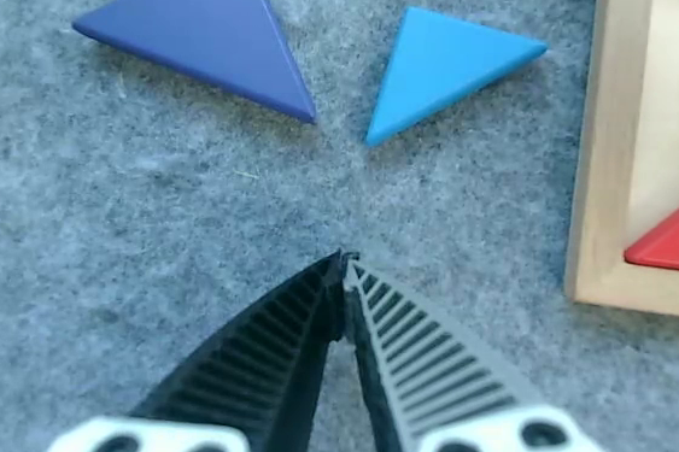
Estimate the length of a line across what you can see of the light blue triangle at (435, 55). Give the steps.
Physical size ≈ 2.4 cm
Endpoints: (410, 7), (459, 99)
Size in pixels = √((459 - 410)² + (99 - 7)²) = 104 px
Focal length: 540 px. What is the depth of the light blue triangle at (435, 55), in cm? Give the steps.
Distance = focal length · physical size / size in pixels = 540 · 2.4 / 104 = 12.5 cm
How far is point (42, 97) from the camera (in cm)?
14.2
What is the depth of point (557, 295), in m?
0.129
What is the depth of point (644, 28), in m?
0.127
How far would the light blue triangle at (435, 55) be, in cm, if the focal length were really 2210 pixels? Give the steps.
Distance = focal length · physical size / size in pixels = 2210 · 2.4 / 104 = 51.0 cm
